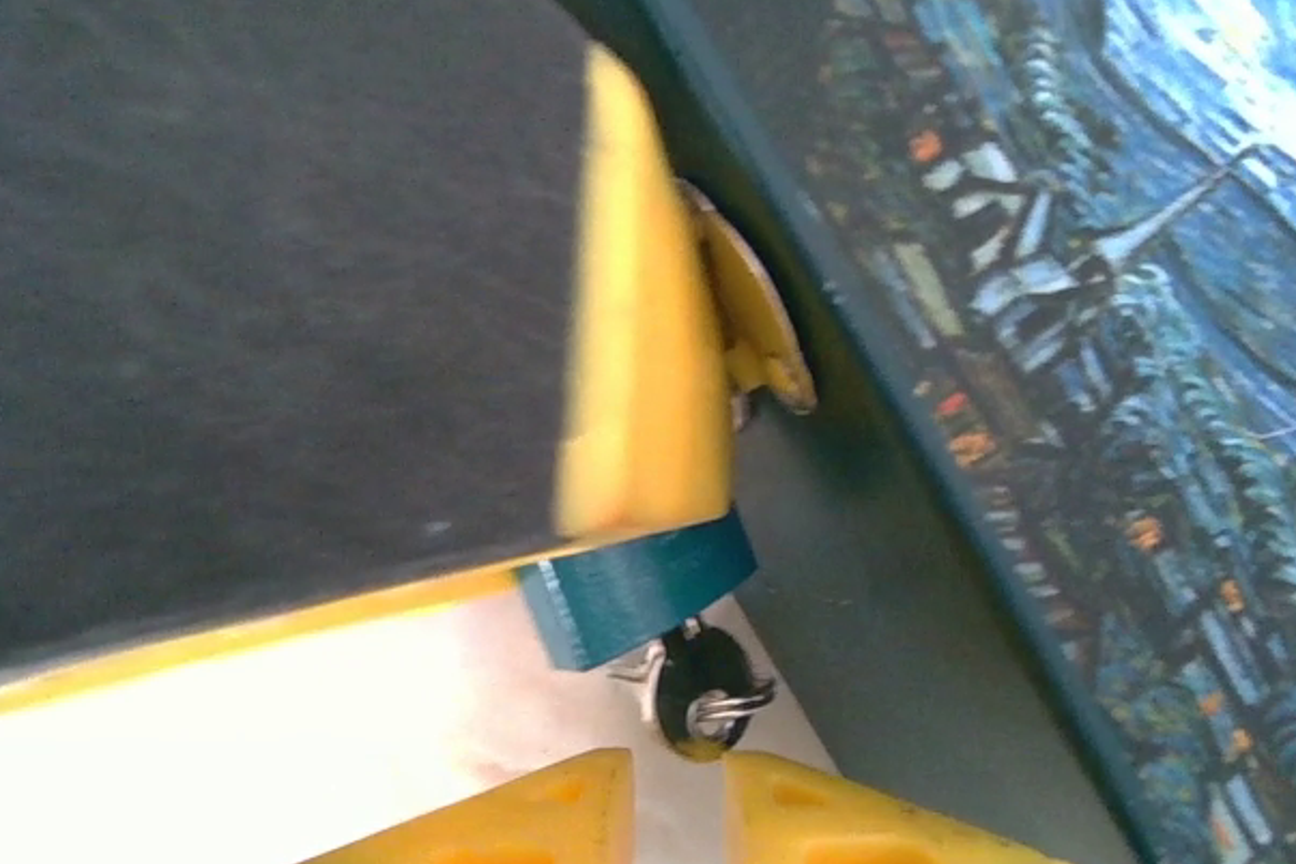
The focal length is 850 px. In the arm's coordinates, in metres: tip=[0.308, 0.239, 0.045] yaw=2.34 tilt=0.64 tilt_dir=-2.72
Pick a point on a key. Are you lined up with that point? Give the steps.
Key: pixel (703, 693)
Spot straight below the gripper: (617, 735)
Gap right in the image ~ 0.003 m
Gap up in the image ~ 0.011 m
Image right, in the arm's axes = (cos(yaw), sin(yaw)) = (cos(2.34), sin(2.34)) = (-0.696, 0.718)
Image up, in the arm's axes = (-sin(yaw), cos(yaw)) = (-0.718, -0.696)
Move = gap right * image right + gap up * image up = 0.003 * (-0.696, 0.718) + 0.011 * (-0.718, -0.696) = (-0.010, -0.006) m
New position = tip + move = (0.308, 0.239) + (-0.010, -0.006) = (0.298, 0.233) m
Distance to move = sqrt((-0.010)**2 + (-0.006)**2) = 0.012 m
Lined up (within 0.02 m)? 0.012 < 0.02, so yes
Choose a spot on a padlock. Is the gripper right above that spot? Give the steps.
Padlock: pixel (632, 585)
Spot straight below the gripper: (617, 735)
Gap right in the image ~ -0.009 m
Gap up in the image ~ 0.022 m
Image right, in the arm's axes = (cos(yaw), sin(yaw)) = (cos(2.34), sin(2.34)) = (-0.696, 0.718)
Image up, in the arm's axes = (-sin(yaw), cos(yaw)) = (-0.718, -0.696)
Move = gap right * image right + gap up * image up = -0.009 * (-0.696, 0.718) + 0.022 * (-0.718, -0.696) = (-0.010, -0.022) m
New position = tip + move = (0.308, 0.239) + (-0.010, -0.022) = (0.298, 0.217) m
Distance to move = sqrt((-0.010)**2 + (-0.022)**2) = 0.024 m
Lined up (within 0.02 m)? 0.024 >= 0.02, so no
